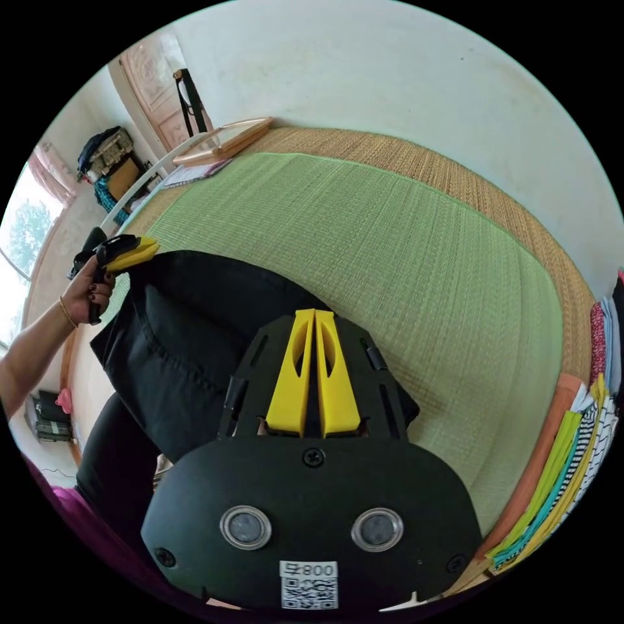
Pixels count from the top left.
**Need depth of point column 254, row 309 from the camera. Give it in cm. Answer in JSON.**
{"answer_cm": 31.7}

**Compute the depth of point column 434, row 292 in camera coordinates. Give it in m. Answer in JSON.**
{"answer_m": 0.311}

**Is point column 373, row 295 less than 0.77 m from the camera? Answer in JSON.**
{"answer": true}

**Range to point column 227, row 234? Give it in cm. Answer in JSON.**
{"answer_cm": 42.1}

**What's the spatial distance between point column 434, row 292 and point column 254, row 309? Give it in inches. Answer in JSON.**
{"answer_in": 13.6}

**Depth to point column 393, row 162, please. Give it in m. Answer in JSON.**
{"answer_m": 0.451}

